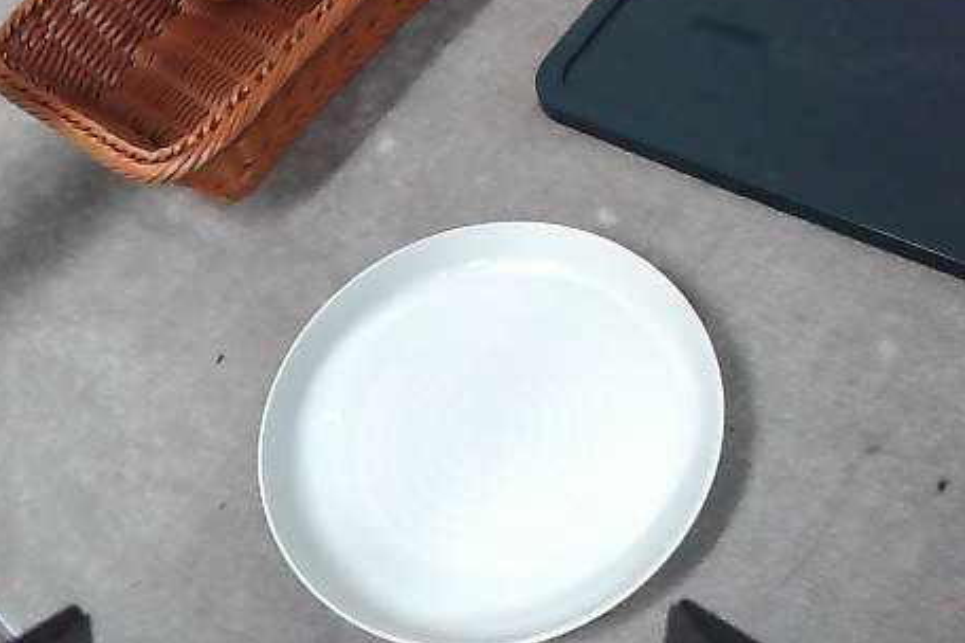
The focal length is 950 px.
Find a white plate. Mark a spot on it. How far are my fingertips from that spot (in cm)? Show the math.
Where the fingertips would meet: at (386, 634), depth ≈ 12.3 cm
White plate: at (492, 438), depth ≈ 38.1 cm
Ahead = object depth - fingertip depth = 38.1 - 12.3 = 25.8 cm
Right of the fingertips ≈ 4.4 cm
Down from the fingertips ≈ -1.6 cm
Distance = sqrt(ahead^2 + right^2 + down^2) = sqrt(25.8^2 + 4.4^2 + (-1.6)^2) = 26.2 cm
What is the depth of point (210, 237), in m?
0.490
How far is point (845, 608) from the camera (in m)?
0.316
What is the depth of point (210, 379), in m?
0.448
